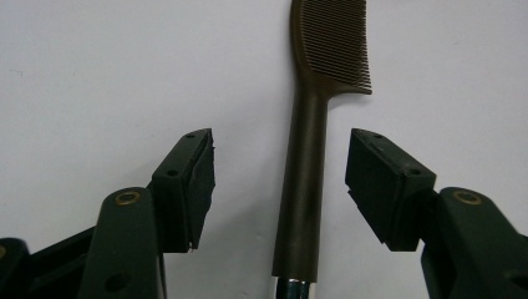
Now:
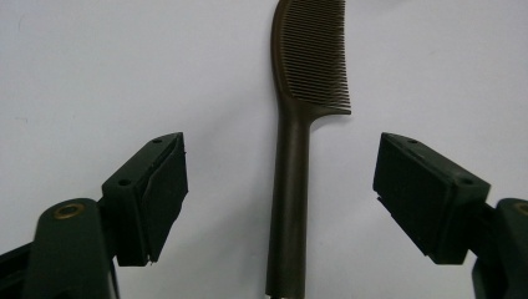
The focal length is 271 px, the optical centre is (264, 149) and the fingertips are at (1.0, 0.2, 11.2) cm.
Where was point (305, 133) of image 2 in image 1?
[323, 107]
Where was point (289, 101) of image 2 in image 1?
[307, 73]
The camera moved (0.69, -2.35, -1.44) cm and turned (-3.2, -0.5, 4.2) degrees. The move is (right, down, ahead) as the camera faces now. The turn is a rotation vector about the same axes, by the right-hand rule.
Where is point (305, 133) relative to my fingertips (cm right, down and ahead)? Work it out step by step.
Same point in image 1: (323, 107)
Lens distortion: small
Corrected for the turn = (323, 107) rotated by (3.2, 0.5, -4.2) degrees = (322, 87)
Disparity in y = 87 - 133 = -46 px
Pixels from centre = 87 - 149 = -62 px
Depth = (focal length * move down - pixels from centre * move ahead) / disparity = (271 * (-2.35) - (-62) * (-1.44)) / (-46) = (-636.85 - 89.28) / (-46) = -726.13 / (-46) = 15.8 cm
Right of the camera = (x - centre x) * depth / focal length = (305 - 264) * 15.8 / 271 = 2.4 cm
Down from the camera = (y - centre y) * depth / focal length = (133 - 149) * 15.8 / 271 = -0.9 cm
From the fingertips = (right, down, depth) - fingertips = (2.4, -0.9, 15.8) - (1.0, 0.2, 11.2) = (1.4, -1.1, 4.6) cm
If I closed now, would that point be between the fingertips? no
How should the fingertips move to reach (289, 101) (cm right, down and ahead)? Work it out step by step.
Same point in image 1: (307, 73)
Lens distortion: small
Corrected for the turn = (307, 73) rotated by (3.2, 0.5, -4.2) degrees = (304, 53)
Disparity in y = 53 - 101 = -48 px
Pixels from centre = 53 - 149 = -96 px
Depth = (focal length * move down - pixels from centre * move ahead) / disparity = (271 * (-2.35) - (-96) * (-1.44)) / (-48) = (-636.85 - 138.24) / (-48) = -775.09 / (-48) = 16.1 cm
Right of the camera = (x - centre x) * depth / focal length = (289 - 264) * 16.1 / 271 = 1.5 cm
Down from the camera = (y - centre y) * depth / focal length = (101 - 149) * 16.1 / 271 = -2.9 cm
From the fingertips = (right, down, depth) - fingertips = (1.5, -2.9, 16.1) - (1.0, 0.2, 11.2) = (0.5, -3.1, 4.9) cm
If I closed now, would that point be between the fingertips? no
